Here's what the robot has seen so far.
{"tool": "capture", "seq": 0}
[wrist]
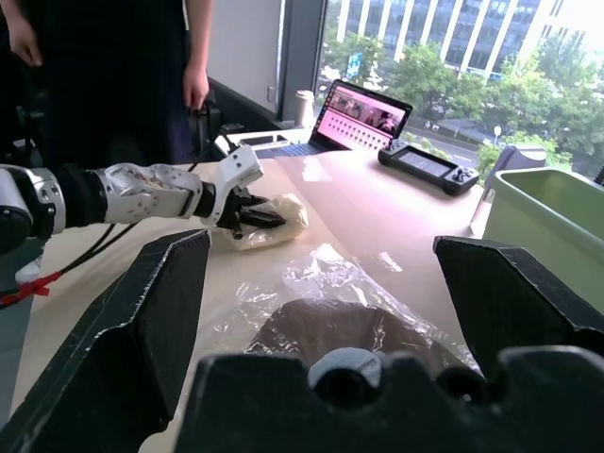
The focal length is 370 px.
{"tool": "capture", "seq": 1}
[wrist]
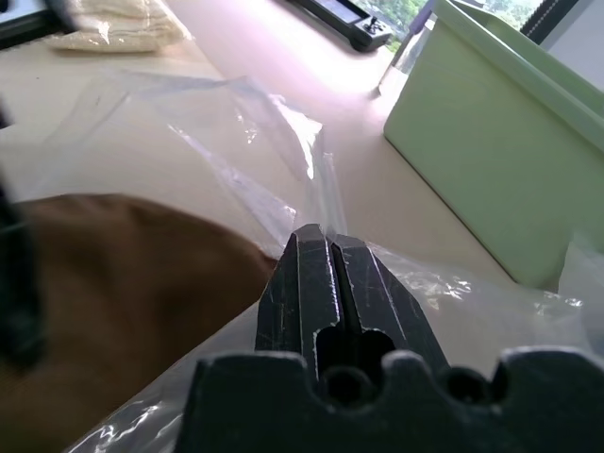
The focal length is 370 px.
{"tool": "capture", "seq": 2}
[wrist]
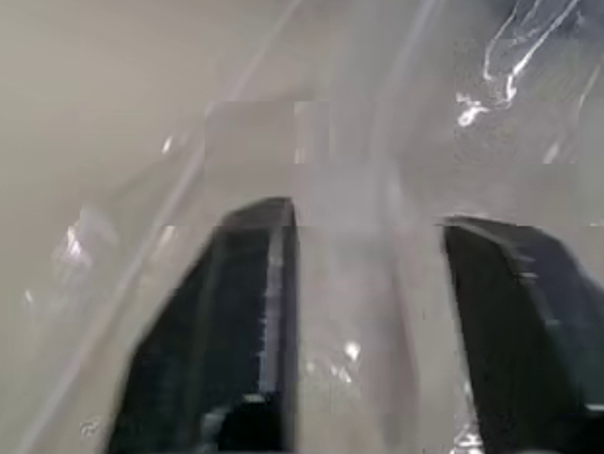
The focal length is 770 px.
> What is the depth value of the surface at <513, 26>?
18.2 centimetres or so.
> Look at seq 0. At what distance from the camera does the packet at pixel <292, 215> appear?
49.9 centimetres or so.
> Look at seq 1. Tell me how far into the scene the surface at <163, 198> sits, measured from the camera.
Around 21.3 centimetres.
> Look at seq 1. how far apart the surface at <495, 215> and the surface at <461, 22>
Roughly 15.1 centimetres in a straight line.
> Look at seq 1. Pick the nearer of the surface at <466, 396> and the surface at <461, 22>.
The surface at <466, 396> sits closer.
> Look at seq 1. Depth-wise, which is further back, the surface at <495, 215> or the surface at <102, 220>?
That's the surface at <495, 215>.
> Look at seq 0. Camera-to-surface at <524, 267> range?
About 7.0 centimetres.
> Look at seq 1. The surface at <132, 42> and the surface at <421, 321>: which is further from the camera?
The surface at <132, 42> lies farther out.
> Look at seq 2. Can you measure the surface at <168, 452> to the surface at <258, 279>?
Approximately 2.1 centimetres.
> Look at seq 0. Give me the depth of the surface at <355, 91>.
I'd say 97.0 centimetres.
